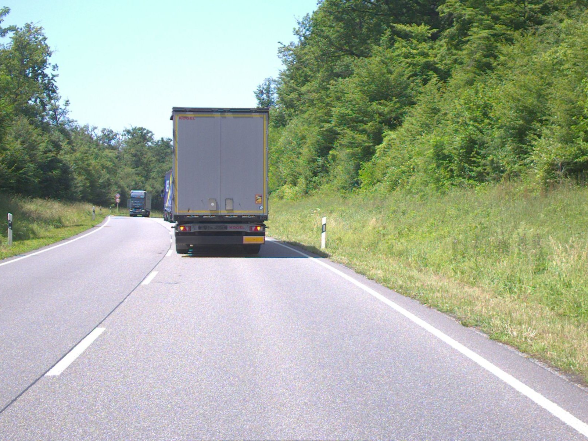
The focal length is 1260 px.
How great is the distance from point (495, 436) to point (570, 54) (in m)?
32.3

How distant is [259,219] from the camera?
32.7m

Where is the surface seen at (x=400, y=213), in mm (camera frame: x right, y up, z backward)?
(4435, 287, -52584)

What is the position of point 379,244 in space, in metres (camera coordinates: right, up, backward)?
(2.67, -0.75, -39.47)

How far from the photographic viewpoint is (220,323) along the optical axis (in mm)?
15362

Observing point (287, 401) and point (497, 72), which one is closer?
point (287, 401)

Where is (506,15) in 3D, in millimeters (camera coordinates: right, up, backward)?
(9991, 9583, -59317)

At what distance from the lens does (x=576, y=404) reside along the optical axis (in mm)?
9618

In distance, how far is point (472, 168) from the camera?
5087 cm

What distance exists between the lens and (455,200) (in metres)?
49.5

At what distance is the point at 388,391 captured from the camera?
33.3 ft

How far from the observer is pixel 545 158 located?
37123 mm

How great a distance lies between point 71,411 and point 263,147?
78.4ft

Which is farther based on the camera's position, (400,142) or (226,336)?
(400,142)

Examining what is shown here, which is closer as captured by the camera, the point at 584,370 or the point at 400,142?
the point at 584,370

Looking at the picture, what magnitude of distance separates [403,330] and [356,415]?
5.77 metres

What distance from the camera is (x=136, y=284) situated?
2234 centimetres

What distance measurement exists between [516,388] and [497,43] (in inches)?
1923

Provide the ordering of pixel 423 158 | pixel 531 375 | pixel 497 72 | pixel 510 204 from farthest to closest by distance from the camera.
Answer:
pixel 423 158 → pixel 497 72 → pixel 510 204 → pixel 531 375

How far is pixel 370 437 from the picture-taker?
806cm

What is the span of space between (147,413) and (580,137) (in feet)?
94.1

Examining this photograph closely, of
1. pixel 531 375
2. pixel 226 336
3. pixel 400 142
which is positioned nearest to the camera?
pixel 531 375

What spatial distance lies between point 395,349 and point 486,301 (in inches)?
276
